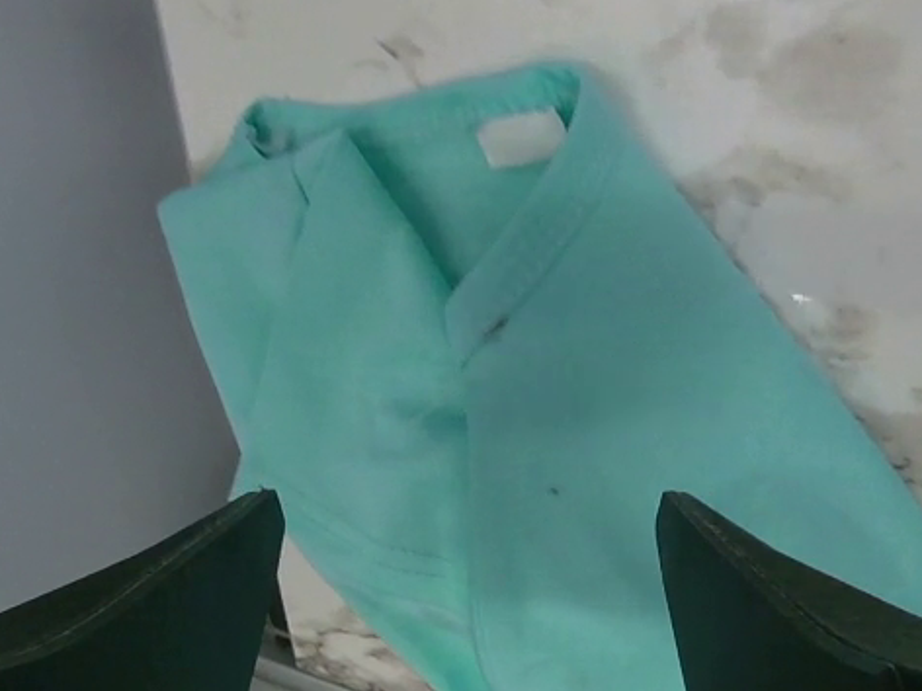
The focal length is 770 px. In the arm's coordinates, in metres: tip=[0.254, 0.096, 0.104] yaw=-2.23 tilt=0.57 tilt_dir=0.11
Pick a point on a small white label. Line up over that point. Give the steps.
Small white label: at (522, 139)
Where the gripper would land: (589, 357)
Gap right in the picture ≈ -0.026 m
Gap up in the picture ≈ 0.055 m
Picture right, in the arm's axes = (cos(yaw), sin(yaw)) = (cos(-2.23), sin(-2.23)) = (-0.612, -0.790)
Picture up, in the arm's axes = (-sin(yaw), cos(yaw)) = (0.790, -0.612)
Move = gap right * picture right + gap up * picture up = -0.026 * (-0.612, -0.790) + 0.055 * (0.790, -0.612) = (0.059, -0.013) m
New position = tip + move = (0.254, 0.096) + (0.059, -0.013) = (0.313, 0.083) m
Distance to move = sqrt(0.059^2 + (-0.013)^2) = 0.060 m
Already lined up (within 0.02 m)? 0.060 >= 0.02, so no
